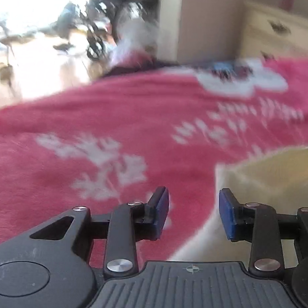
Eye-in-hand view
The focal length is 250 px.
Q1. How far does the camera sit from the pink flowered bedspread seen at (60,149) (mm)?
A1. 264 mm

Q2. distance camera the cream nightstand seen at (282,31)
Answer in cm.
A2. 102.1 cm

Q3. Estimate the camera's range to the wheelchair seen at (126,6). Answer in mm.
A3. 1504 mm

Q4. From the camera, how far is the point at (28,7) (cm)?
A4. 215.4 cm

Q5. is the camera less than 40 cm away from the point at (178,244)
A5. Yes

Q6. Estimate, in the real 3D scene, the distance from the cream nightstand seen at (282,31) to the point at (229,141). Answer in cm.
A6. 109.6 cm

